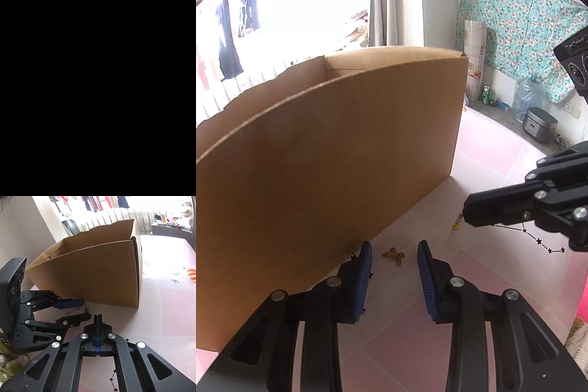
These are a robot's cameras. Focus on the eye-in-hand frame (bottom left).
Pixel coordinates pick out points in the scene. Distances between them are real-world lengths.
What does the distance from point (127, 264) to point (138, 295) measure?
0.05 m

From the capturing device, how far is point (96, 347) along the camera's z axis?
7.0 centimetres

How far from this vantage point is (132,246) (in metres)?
0.07

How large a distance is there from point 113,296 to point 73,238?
0.24 metres

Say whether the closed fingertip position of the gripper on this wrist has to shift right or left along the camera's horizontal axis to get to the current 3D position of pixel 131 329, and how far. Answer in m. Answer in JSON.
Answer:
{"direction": "right", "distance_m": 0.049}

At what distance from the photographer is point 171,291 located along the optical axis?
5.47 inches

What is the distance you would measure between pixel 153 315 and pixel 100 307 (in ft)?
0.32

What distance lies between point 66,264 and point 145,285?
0.15m

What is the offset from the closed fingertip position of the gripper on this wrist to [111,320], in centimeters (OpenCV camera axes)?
(2.0, 0.7, 2.3)

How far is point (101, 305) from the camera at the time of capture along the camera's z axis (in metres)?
0.18

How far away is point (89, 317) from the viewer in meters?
0.17

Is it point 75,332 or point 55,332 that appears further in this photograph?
point 75,332

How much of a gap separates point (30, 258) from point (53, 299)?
4.699ft

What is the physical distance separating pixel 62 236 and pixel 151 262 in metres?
1.19

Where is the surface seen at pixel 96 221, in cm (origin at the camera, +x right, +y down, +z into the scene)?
(-4.7, -159.5, 157.6)

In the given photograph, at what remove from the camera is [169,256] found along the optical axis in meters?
0.21

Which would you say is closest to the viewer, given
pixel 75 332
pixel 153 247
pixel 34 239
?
pixel 75 332

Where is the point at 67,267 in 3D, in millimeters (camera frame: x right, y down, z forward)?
(-46, -39, 128)

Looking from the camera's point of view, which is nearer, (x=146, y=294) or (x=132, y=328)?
(x=132, y=328)

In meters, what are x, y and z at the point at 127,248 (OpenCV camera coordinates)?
(0.028, -0.044, 0.078)

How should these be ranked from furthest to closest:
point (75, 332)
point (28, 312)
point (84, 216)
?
1. point (84, 216)
2. point (75, 332)
3. point (28, 312)

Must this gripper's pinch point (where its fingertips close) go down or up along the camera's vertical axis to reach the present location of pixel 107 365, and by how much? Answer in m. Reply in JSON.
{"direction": "down", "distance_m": 0.064}

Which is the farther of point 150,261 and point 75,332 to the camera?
point 150,261

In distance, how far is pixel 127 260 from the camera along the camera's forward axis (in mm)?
89

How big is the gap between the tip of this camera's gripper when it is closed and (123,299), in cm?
5.1

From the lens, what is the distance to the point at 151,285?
6.65 inches

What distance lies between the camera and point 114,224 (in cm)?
18.9
